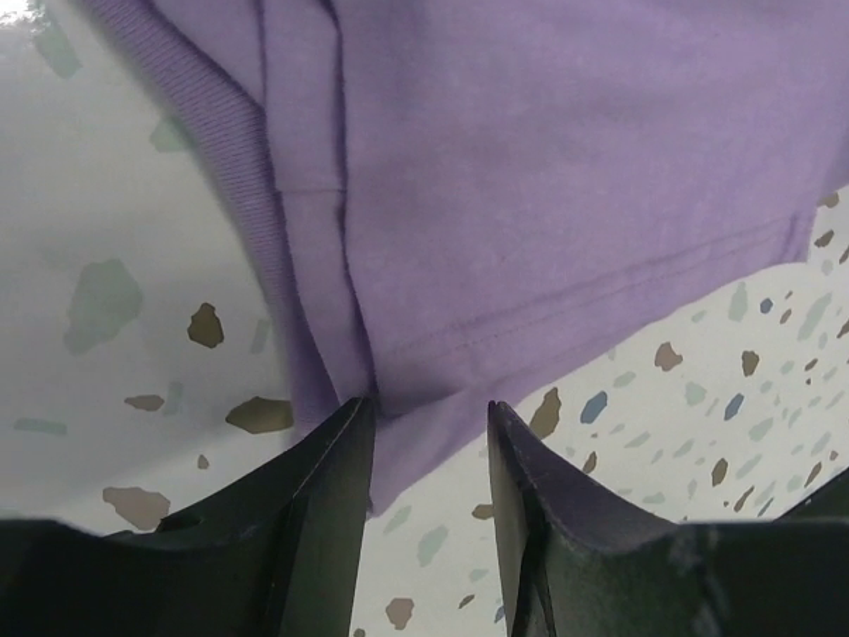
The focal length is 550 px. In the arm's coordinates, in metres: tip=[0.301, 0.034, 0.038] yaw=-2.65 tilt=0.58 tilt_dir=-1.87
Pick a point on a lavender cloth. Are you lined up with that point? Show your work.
Lavender cloth: at (524, 167)
Where the gripper would land: (411, 386)
Error right in the picture ≈ 0.036 m
Error up in the picture ≈ 0.059 m
Picture right, in the arm's axes = (cos(yaw), sin(yaw)) = (cos(-2.65), sin(-2.65)) = (-0.882, -0.472)
Picture up, in the arm's axes = (-sin(yaw), cos(yaw)) = (0.472, -0.882)
Move = error right * picture right + error up * picture up = 0.036 * (-0.882, -0.472) + 0.059 * (0.472, -0.882) = (-0.004, -0.069) m
Target = tip + move = (0.301, 0.034) + (-0.004, -0.069) = (0.297, -0.035) m
Length of the move = sqrt((-0.004)^2 + (-0.069)^2) = 0.069 m
Lined up (within 0.02 m)? 0.069 >= 0.02, so no
